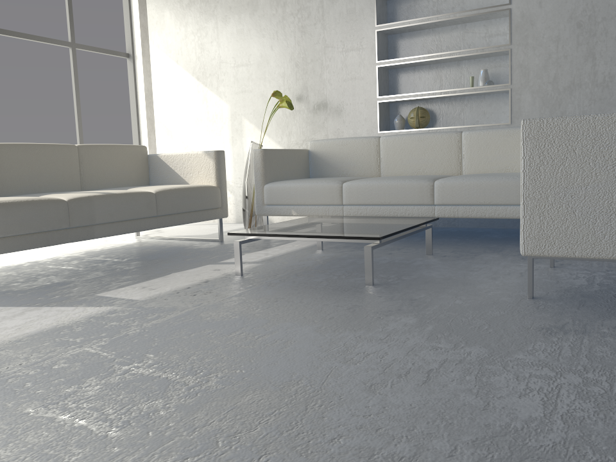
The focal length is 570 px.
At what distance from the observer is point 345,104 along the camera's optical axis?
427cm

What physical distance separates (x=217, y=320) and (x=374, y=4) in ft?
10.0

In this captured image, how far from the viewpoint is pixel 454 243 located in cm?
322

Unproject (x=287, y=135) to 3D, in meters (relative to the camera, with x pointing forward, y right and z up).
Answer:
(4.55, -0.16, 0.77)

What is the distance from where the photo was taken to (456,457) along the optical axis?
3.00ft

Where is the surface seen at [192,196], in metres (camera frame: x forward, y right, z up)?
(3.42, -0.69, 0.21)

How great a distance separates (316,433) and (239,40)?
4.17 m

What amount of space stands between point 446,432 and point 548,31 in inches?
128

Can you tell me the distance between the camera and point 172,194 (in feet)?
10.8

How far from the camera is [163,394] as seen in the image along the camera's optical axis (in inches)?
48.3

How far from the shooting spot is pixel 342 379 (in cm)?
127

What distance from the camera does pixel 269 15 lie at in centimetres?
450

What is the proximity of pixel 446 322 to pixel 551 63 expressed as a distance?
8.35 feet

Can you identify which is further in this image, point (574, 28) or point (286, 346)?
point (574, 28)

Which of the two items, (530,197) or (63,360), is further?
(530,197)

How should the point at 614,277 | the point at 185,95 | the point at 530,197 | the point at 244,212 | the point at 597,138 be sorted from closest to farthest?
1. the point at 597,138
2. the point at 530,197
3. the point at 614,277
4. the point at 244,212
5. the point at 185,95

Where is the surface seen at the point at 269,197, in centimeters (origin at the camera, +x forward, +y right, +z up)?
(370, -25, 22)

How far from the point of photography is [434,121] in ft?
13.7

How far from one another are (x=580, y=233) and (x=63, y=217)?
2177mm

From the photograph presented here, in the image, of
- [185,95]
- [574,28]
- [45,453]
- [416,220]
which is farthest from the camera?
[185,95]

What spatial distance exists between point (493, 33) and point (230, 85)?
2.12 meters

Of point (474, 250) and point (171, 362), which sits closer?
point (171, 362)

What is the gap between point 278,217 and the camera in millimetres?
4691
